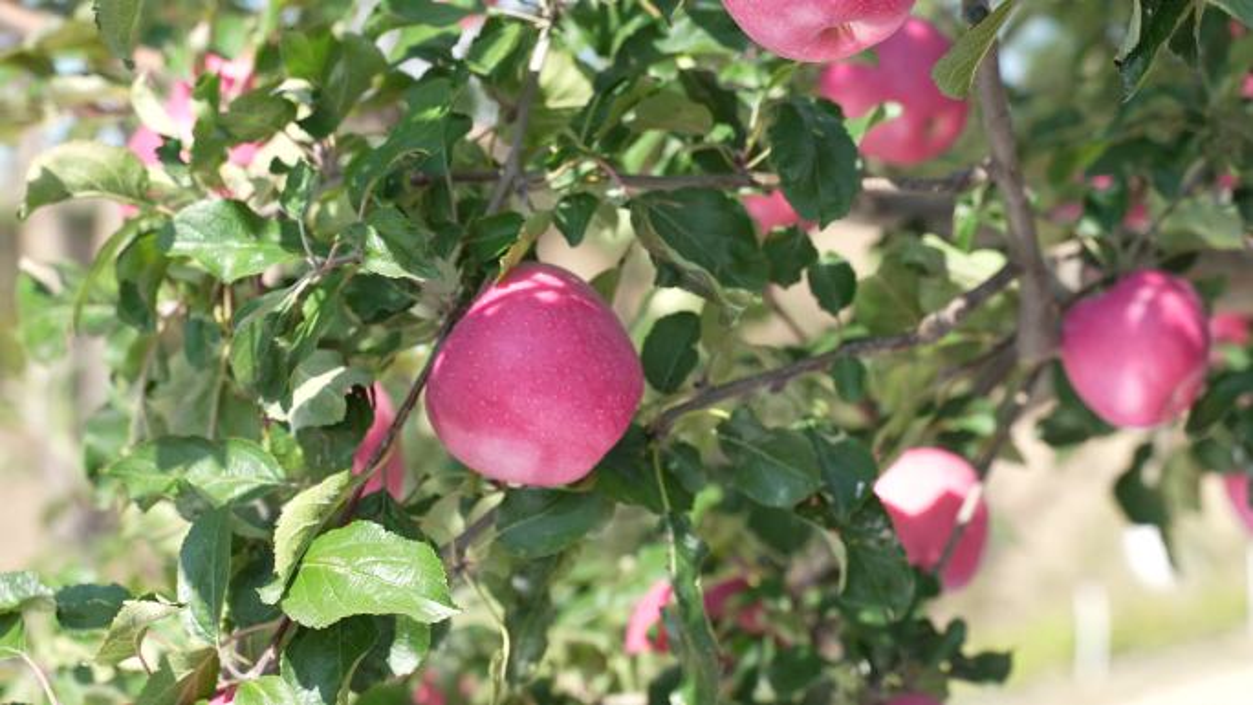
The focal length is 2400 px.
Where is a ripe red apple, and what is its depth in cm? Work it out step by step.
Position in the image: (535, 379)
Opposite edges: (488, 477), (583, 281)
Span in pixels = sqrt((583 - 488)^2 + (477 - 281)^2) = 218 px
Actual span ≈ 8.0 cm
Depth = focal length * actual span / span in pixels = 2400 * 8.0 / 218 = 88.1 cm
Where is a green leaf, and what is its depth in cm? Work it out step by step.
Position in the image: (196, 469)
Opposite edges: (101, 471), (281, 469)
Span in pixels = sqrt((281 - 101)^2 + (471 - 469)^2) = 180 px
Actual span ≈ 6.6 cm
Depth = focal length * actual span / span in pixels = 2400 * 6.6 / 180 = 88.0 cm
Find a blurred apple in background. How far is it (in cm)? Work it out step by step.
Position in the image: (905, 90)
Opposite edges: (878, 46), (929, 158)
Span in pixels = sqrt((929 - 878)^2 + (158 - 46)^2) = 123 px
Actual span ≈ 6.9 cm
Depth = focal length * actual span / span in pixels = 2400 * 6.9 / 123 = 134.6 cm
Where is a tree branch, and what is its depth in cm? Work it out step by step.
Position in the image: (843, 350)
Opposite edges: (649, 427), (1015, 277)
Span in pixels = sqrt((1015 - 649)^2 + (427 - 277)^2) = 396 px
Actual span ≈ 16.7 cm
Depth = focal length * actual span / span in pixels = 2400 * 16.7 / 396 = 101.2 cm
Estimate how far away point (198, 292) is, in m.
1.00
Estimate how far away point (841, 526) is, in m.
0.96
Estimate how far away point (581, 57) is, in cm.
100.9
